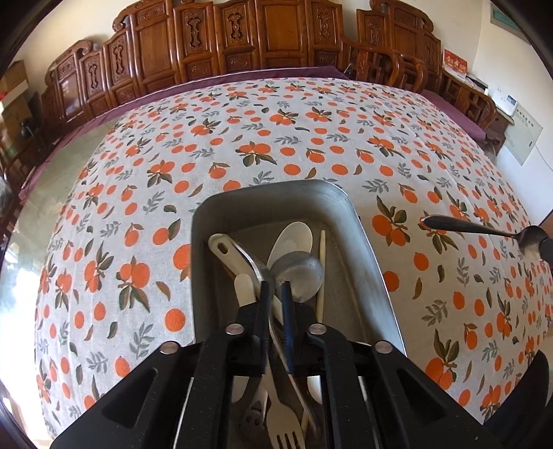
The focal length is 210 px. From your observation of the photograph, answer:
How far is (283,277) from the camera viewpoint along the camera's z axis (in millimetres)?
167

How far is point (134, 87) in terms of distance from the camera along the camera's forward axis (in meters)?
0.803

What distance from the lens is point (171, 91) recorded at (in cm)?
79.6

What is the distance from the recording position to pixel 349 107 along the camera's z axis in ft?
1.201

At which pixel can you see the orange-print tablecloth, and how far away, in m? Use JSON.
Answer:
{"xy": [242, 138], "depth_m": 0.297}

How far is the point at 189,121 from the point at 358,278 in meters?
0.392

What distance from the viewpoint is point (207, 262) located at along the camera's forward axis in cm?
16.6

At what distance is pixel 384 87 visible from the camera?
0.489m

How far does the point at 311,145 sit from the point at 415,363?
0.295 metres

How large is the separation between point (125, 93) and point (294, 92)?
114.5cm

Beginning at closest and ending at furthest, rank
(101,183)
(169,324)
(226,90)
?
1. (169,324)
2. (101,183)
3. (226,90)

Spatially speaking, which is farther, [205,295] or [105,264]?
[105,264]

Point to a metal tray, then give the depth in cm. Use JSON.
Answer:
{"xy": [277, 188], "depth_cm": 17.1}

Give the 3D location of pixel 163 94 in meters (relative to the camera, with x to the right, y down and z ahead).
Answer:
(-0.556, -0.695, 0.775)

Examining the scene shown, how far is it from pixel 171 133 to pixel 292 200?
0.297 meters

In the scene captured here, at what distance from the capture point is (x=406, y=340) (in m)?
0.146

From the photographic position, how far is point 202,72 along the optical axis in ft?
2.814

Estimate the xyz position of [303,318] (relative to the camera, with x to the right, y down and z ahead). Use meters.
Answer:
(0.012, 0.037, 0.089)

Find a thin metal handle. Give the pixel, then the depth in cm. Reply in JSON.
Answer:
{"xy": [251, 257], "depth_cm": 15.2}

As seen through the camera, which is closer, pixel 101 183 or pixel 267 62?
pixel 101 183

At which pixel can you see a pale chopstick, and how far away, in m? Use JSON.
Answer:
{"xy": [322, 263], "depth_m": 0.182}

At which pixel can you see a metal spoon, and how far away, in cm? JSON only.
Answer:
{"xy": [301, 276], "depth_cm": 16.7}
